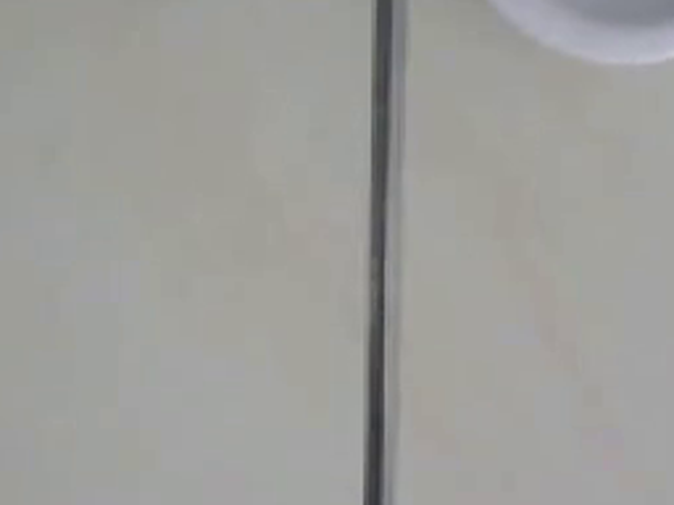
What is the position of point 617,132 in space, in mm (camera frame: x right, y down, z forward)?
(51, -21, 235)

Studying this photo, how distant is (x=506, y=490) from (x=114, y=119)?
0.102 m

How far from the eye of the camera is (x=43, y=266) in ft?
0.828

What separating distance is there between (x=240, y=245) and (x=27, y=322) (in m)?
0.045

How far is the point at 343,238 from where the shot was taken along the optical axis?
244 mm

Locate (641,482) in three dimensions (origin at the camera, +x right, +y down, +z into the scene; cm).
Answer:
(5.7, 4.3, 24.1)

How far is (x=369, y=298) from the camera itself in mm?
244

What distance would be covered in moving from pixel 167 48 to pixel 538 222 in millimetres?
76

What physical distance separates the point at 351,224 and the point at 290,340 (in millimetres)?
25

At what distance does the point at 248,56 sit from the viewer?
242 mm

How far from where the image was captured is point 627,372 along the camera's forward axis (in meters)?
0.239

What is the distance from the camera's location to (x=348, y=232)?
24.3cm

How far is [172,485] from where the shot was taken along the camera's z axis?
0.254 m

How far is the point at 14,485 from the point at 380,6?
0.387 ft

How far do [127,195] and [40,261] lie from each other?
0.071 feet

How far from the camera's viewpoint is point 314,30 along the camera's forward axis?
0.240 meters

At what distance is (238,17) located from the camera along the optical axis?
0.242 meters

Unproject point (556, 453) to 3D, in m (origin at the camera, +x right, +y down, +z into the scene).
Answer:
(0.042, 0.038, 0.243)
